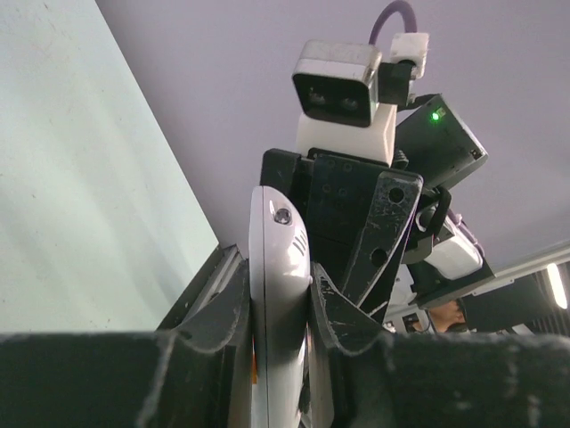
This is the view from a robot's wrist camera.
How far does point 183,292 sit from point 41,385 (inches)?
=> I get 22.1 in.
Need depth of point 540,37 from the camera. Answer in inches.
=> Estimated at 26.1 in.
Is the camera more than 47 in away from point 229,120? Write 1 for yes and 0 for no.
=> 0
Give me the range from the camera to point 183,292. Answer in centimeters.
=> 56.1 cm.
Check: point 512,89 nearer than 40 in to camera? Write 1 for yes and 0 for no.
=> 1
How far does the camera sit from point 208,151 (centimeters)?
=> Estimated at 78.5 cm.
